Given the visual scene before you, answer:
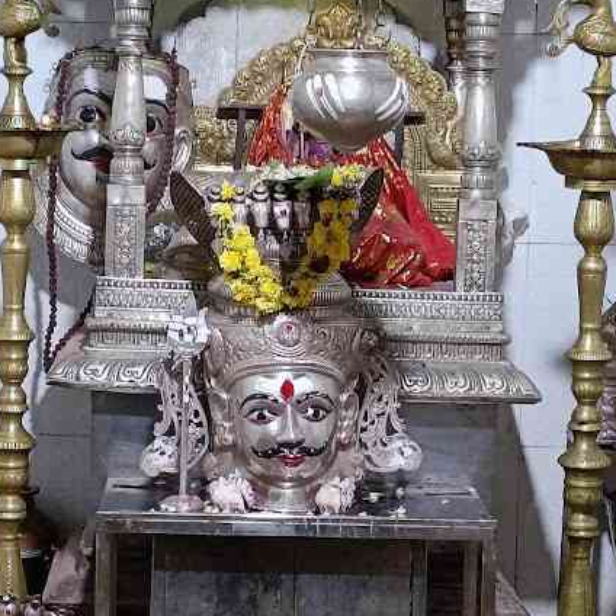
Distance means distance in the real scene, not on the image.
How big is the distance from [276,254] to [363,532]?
2.70 ft

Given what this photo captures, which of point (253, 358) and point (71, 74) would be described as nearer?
point (253, 358)

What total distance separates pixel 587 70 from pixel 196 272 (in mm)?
1742

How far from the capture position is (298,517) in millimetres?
5408

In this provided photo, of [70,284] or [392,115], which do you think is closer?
[392,115]

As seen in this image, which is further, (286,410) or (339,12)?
(339,12)

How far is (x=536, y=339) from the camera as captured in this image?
7.00m

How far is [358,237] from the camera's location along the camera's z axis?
5.95 metres

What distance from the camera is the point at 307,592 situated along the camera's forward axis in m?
5.71

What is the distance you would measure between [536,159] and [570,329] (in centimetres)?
63

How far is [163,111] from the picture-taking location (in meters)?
6.45

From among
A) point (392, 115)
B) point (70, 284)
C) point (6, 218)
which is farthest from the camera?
point (70, 284)

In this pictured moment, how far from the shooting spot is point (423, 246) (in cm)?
609

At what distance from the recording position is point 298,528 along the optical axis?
5.39 m

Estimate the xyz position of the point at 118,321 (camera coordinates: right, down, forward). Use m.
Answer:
(-0.57, 0.04, 5.86)

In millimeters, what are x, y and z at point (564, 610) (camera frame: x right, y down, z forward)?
(752, 888, 5706)

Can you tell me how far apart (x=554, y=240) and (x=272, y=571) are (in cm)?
188

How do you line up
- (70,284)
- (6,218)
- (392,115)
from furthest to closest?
1. (70,284)
2. (6,218)
3. (392,115)

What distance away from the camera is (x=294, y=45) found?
6.66 metres

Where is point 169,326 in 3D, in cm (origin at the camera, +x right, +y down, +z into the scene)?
(-39, 5, 553)

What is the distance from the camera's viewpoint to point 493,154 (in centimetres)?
599

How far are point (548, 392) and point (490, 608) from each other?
1.71 meters

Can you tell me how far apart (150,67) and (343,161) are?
842mm
